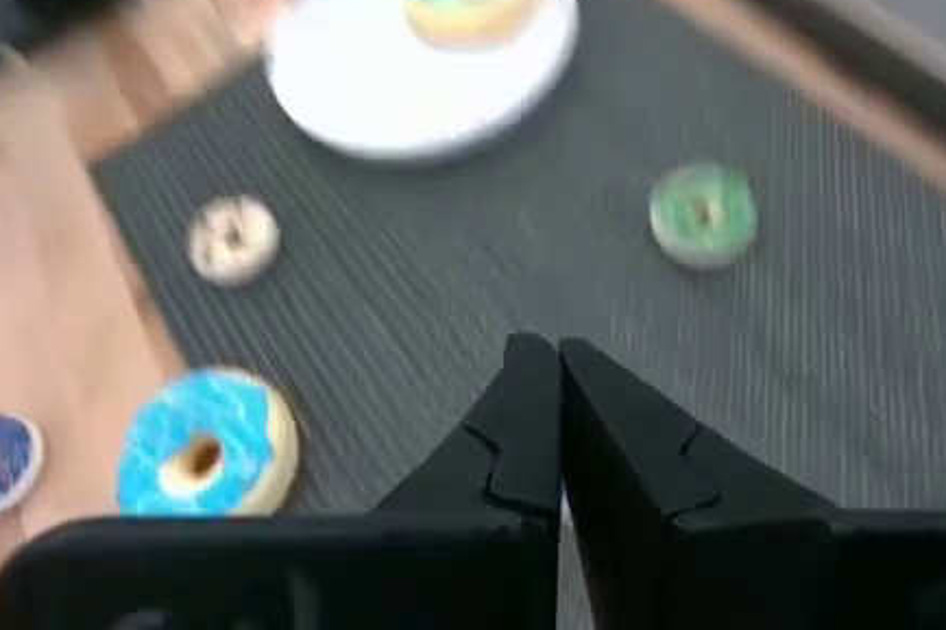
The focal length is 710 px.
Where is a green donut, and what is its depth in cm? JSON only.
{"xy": [700, 195], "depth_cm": 35.2}
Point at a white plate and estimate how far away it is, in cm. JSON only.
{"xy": [395, 99], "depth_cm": 43.6}
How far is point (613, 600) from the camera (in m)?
0.08
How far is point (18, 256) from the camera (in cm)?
43.0
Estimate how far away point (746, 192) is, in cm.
34.8
